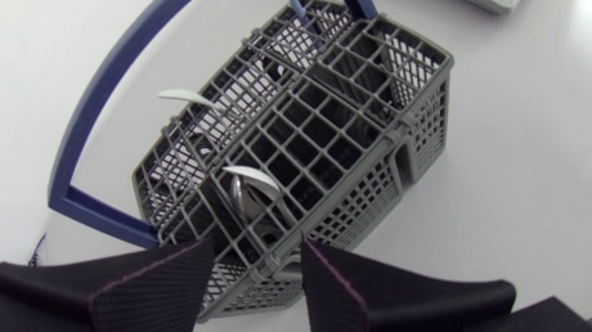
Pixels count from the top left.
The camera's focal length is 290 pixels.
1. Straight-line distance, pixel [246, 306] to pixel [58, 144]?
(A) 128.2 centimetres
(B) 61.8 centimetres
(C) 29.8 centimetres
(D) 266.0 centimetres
(B) 61.8 centimetres
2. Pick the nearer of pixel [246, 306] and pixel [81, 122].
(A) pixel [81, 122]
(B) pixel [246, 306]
(A) pixel [81, 122]
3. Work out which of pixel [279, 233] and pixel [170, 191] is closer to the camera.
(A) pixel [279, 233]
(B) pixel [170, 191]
(A) pixel [279, 233]
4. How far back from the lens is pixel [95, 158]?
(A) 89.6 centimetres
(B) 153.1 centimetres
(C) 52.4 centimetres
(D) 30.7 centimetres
(C) 52.4 centimetres
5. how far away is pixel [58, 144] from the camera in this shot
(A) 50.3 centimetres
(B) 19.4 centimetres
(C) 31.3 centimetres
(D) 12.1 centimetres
(A) 50.3 centimetres
